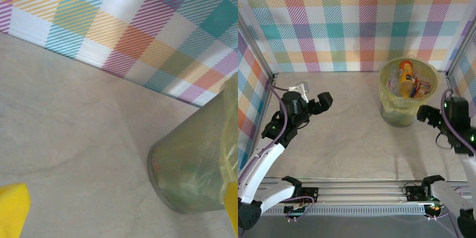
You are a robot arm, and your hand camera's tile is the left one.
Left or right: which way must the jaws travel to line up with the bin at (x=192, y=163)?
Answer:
Right, that's it.
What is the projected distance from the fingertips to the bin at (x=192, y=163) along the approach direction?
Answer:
Approximately 25.1 centimetres.
